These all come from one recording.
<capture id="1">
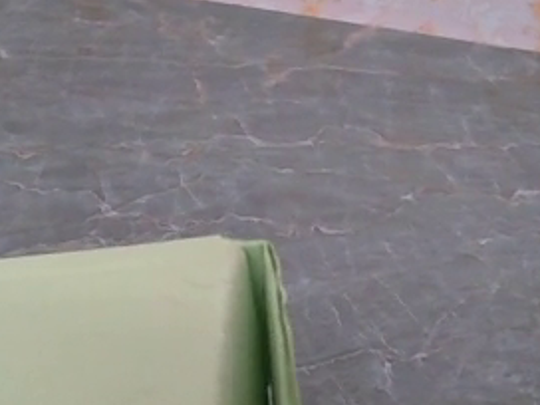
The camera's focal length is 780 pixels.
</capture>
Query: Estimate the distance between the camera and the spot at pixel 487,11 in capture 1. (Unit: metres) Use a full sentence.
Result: Seen from the camera, the spot at pixel 487,11 in capture 1 lies at a depth of 0.458 metres.
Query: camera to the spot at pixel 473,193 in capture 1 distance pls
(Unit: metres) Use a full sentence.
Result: The image puts the spot at pixel 473,193 in capture 1 at a depth of 0.336 metres.
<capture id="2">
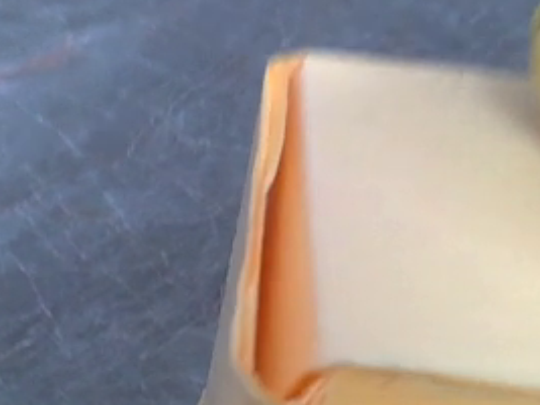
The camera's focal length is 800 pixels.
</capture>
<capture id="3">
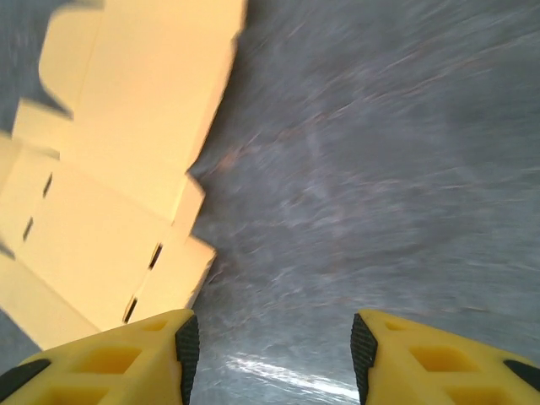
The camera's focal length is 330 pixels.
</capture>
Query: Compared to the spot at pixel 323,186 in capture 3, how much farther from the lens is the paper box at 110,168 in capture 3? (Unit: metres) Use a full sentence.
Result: Depth-wise, the paper box at 110,168 in capture 3 exceeds the spot at pixel 323,186 in capture 3 by 0.076 metres.
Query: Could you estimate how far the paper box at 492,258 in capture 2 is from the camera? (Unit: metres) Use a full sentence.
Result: The camera sees the paper box at 492,258 in capture 2 at a depth of 0.067 metres.
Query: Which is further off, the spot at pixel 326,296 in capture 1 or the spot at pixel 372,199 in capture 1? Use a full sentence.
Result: Between the spot at pixel 326,296 in capture 1 and the spot at pixel 372,199 in capture 1, the object deeper in the scene is the spot at pixel 372,199 in capture 1.
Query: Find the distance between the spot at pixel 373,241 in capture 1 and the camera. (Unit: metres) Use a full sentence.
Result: The range from the camera to the spot at pixel 373,241 in capture 1 is 0.303 metres.
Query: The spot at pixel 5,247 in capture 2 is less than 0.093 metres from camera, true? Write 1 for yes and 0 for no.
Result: 0
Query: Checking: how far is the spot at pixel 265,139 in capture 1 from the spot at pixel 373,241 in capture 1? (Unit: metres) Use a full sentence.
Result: distance from the spot at pixel 265,139 in capture 1 to the spot at pixel 373,241 in capture 1 is roughly 0.081 metres
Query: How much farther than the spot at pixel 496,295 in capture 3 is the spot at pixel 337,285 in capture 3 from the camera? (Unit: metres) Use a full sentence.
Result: The front-to-back separation from the spot at pixel 496,295 in capture 3 back to the spot at pixel 337,285 in capture 3 is 0.033 metres.
